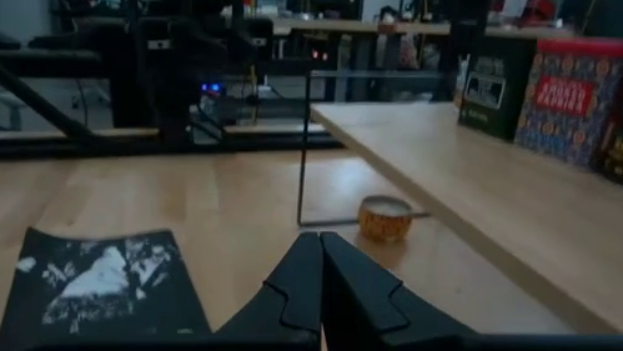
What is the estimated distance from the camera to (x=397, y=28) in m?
2.470

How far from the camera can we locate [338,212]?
1.747 feet

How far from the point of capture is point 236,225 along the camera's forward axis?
480mm

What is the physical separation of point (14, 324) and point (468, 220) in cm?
29.6

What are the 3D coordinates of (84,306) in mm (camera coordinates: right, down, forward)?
(-175, 101, 297)

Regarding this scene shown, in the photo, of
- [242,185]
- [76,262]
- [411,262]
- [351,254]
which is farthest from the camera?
[242,185]

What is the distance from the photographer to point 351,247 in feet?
0.315

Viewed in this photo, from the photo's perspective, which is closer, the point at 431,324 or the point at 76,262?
the point at 431,324

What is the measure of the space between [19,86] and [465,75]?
0.633m

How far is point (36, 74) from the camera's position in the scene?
38.25 inches

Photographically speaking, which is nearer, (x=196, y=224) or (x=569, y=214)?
(x=569, y=214)

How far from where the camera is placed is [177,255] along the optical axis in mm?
380

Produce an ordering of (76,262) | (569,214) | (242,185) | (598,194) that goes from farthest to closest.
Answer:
(242,185) > (76,262) > (598,194) > (569,214)

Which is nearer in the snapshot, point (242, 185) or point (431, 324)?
point (431, 324)

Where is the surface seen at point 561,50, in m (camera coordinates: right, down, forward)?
(0.167, -0.084, 0.286)

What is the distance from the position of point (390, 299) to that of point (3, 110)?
2.211 meters

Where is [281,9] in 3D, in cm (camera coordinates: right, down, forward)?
(-18.3, -99.3, 243.9)

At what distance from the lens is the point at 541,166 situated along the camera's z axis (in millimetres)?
276

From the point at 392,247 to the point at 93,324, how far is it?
307mm

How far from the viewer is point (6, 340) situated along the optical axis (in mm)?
247

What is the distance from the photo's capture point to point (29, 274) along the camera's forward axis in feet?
1.013

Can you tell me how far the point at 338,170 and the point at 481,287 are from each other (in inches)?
12.94

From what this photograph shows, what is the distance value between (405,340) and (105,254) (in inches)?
14.90
